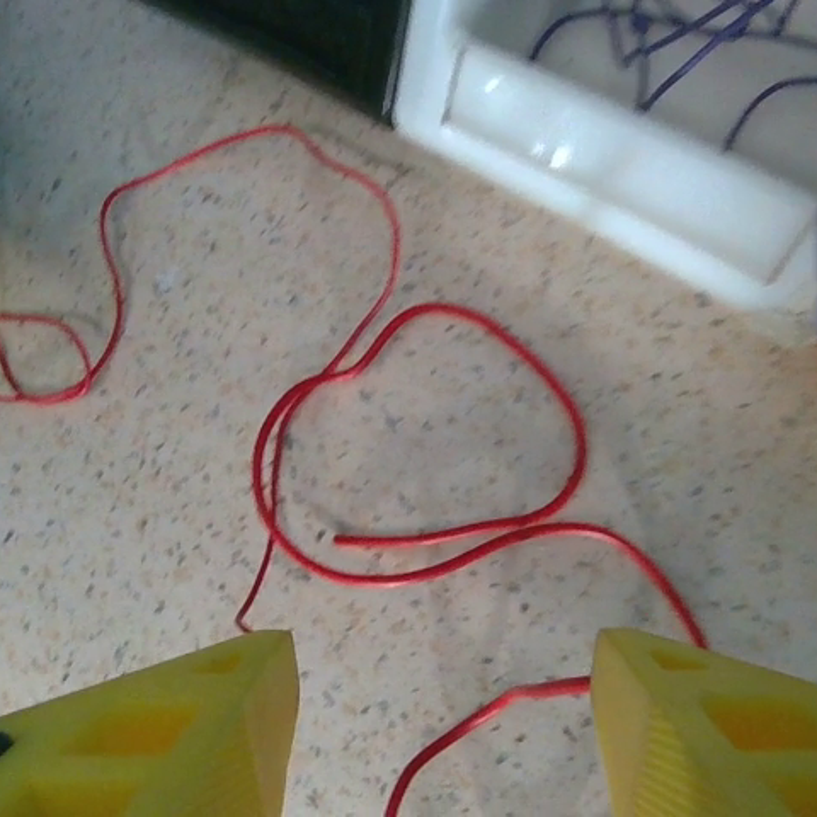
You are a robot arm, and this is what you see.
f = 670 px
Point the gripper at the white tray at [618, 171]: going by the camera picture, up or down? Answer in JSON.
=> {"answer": "up"}
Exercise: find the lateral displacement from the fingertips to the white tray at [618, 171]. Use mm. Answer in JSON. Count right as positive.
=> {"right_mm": 41}
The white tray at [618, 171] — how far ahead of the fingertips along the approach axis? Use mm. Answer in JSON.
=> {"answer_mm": 96}
